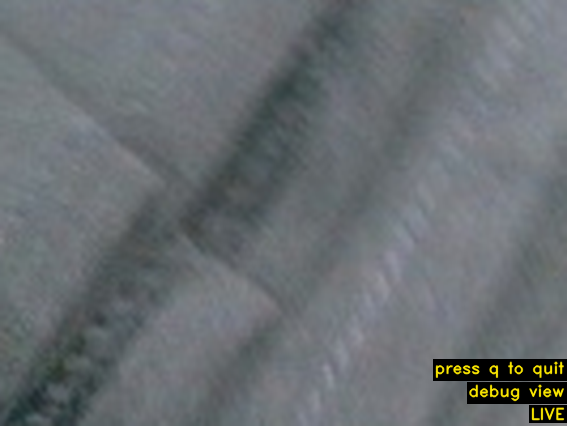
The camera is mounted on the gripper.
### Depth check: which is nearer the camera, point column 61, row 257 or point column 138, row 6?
point column 61, row 257

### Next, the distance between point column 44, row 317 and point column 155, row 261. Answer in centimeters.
1.6

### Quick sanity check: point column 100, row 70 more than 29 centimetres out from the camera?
No.

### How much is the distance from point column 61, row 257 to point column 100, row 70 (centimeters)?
3.3

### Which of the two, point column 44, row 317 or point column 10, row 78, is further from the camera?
point column 10, row 78

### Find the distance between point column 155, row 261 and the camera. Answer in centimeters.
12.2

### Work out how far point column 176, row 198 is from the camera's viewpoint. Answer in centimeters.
12.8

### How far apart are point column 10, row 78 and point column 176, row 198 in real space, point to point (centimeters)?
3.2

